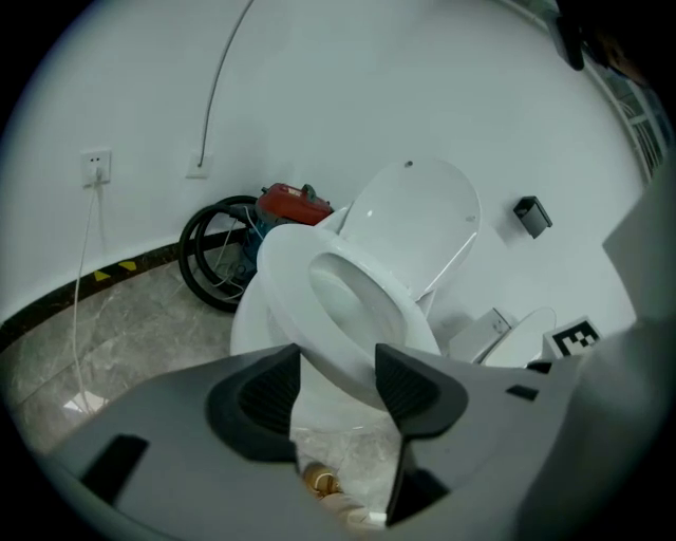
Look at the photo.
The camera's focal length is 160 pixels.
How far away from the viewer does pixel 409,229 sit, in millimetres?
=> 444 mm.
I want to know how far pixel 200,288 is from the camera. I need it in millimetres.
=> 456 mm.
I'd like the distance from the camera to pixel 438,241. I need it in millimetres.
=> 423 mm.
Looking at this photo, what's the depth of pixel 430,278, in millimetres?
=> 435 mm.
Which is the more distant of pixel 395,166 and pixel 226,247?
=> Pixel 226,247.
